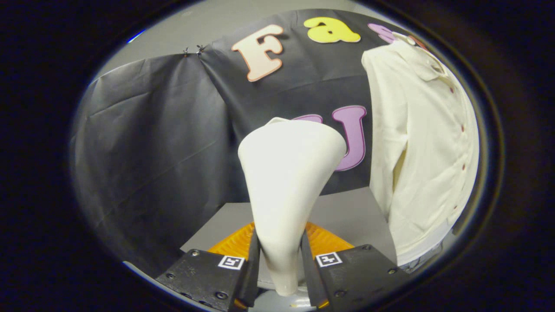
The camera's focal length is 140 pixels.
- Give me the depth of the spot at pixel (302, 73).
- 0.43 meters
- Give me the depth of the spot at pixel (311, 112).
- 0.50 meters
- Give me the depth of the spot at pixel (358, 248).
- 0.06 meters
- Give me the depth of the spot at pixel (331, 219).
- 0.29 meters
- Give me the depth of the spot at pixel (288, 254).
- 0.09 meters
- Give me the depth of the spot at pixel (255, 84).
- 0.49 meters
